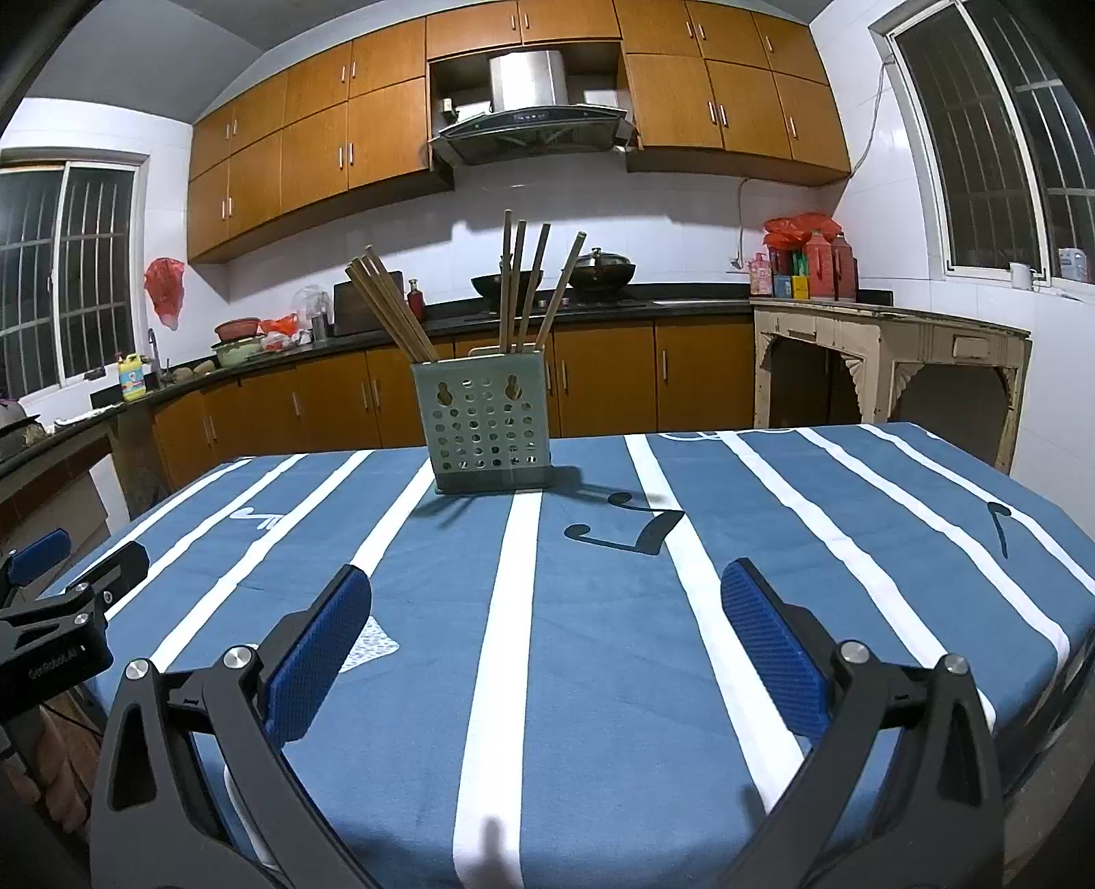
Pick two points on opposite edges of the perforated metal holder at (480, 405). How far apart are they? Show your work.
True span ≈ 12.8 cm
Opposite edges: (423, 426), (547, 417)
Span in the image = √((547 − 423)² + (426 − 417)²) = 124 px
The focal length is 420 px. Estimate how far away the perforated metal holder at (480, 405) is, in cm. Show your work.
Distance = focal length × true span ÷ span in the image = 420 × 12.8 ÷ 124 = 43.4 cm
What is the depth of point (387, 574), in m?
0.309
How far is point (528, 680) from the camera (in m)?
0.207
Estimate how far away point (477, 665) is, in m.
0.219
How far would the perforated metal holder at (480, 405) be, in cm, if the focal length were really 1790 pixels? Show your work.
Distance = focal length × true span ÷ span in the image = 1790 × 12.8 ÷ 124 = 184.8 cm
